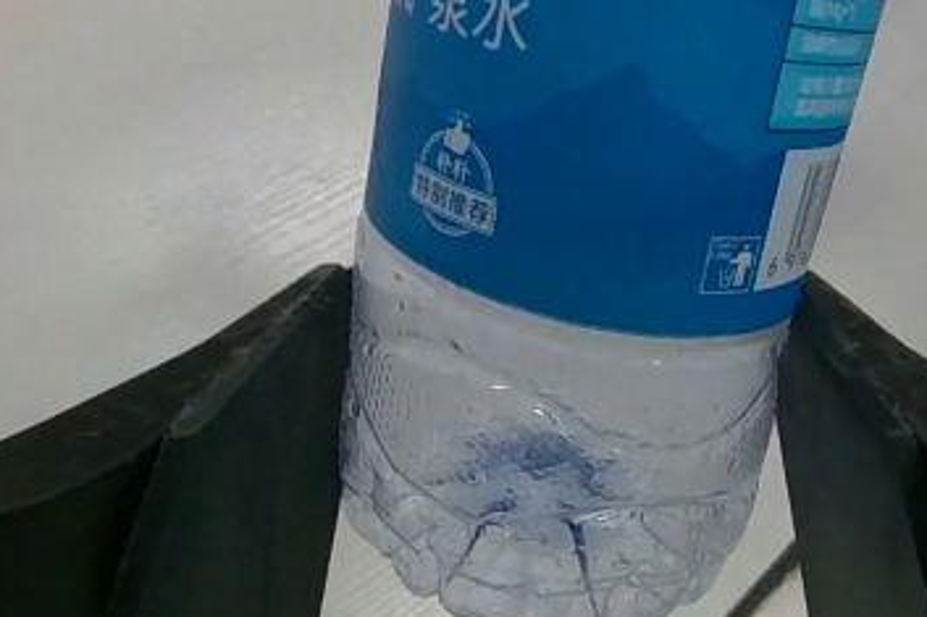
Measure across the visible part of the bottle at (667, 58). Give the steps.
Physical size ≈ 5.4 cm
Edge pixels: (389, 14), (858, 89)
Apparent size = √((858 − 389)² + (89 − 14)²) = 475 px
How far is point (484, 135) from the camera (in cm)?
10.7
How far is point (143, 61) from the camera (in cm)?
35.6
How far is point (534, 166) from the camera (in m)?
0.11
